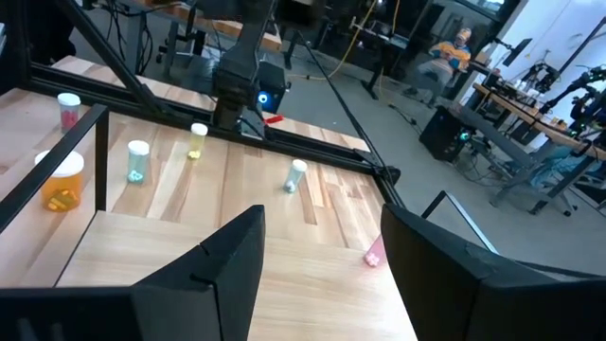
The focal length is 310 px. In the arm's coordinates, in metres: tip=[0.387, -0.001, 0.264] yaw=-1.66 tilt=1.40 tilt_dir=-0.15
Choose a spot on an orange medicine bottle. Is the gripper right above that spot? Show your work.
Orange medicine bottle: at (62, 188)
Where the gripper would land: below the image
Gap right in the image ≈ -0.227 m
Gap up in the image ≈ 0.215 m
Image right, in the arm's axes = (cos(yaw), sin(yaw)) = (cos(-1.66), sin(-1.66)) = (-0.089, -0.996)
Image up, in the arm's axes = (-sin(yaw), cos(yaw)) = (0.996, -0.089)
Move = gap right × image right + gap up × image up = -0.227 × (-0.089, -0.996) + 0.215 × (0.996, -0.089) = (0.234, 0.207) m
Target = tip + move = (0.387, -0.001) + (0.234, 0.207) = (0.621, 0.206) m
Length of the move = √(0.234² + 0.207²) = 0.312 m
Lined up (within 0.02 m)? 0.312 ≥ 0.02, so no
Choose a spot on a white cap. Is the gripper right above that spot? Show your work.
White cap: at (70, 167)
Where the gripper would land: below the image
Gap right in the image ≈ -0.223 m
Gap up in the image ≈ 0.223 m
Image right, in the arm's axes = (cos(yaw), sin(yaw)) = (cos(-1.66), sin(-1.66)) = (-0.089, -0.996)
Image up, in the arm's axes = (-sin(yaw), cos(yaw)) = (0.996, -0.089)
Move = gap right × image right + gap up × image up = -0.223 × (-0.089, -0.996) + 0.223 × (0.996, -0.089) = (0.242, 0.202) m
Target = tip + move = (0.387, -0.001) + (0.242, 0.202) = (0.629, 0.201) m
Length of the move = √(0.242² + 0.202²) = 0.315 m
Lined up (within 0.02 m)? 0.315 ≥ 0.02, so no
